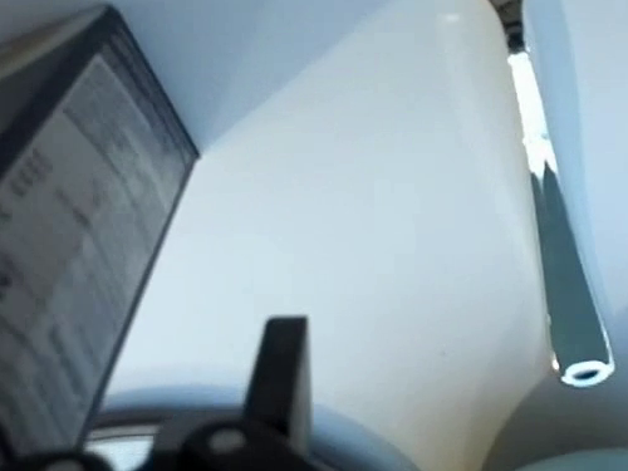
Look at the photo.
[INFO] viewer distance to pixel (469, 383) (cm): 27.6
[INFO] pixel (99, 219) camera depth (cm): 17.2
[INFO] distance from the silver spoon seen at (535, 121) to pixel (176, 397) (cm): 13.6
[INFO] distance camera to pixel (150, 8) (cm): 22.0
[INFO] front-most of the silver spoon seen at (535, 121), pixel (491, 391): silver spoon seen at (535, 121)
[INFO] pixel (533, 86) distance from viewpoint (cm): 22.3
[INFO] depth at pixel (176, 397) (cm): 28.4
